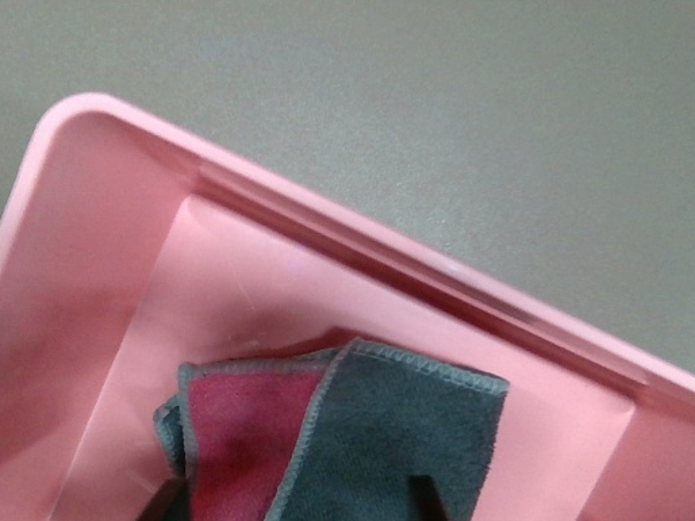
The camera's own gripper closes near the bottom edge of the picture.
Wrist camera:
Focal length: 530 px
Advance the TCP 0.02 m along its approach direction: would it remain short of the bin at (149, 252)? yes
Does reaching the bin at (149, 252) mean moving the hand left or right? left
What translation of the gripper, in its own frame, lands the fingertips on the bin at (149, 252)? left by 0.061 m, up by 0.075 m, forward by 0.049 m
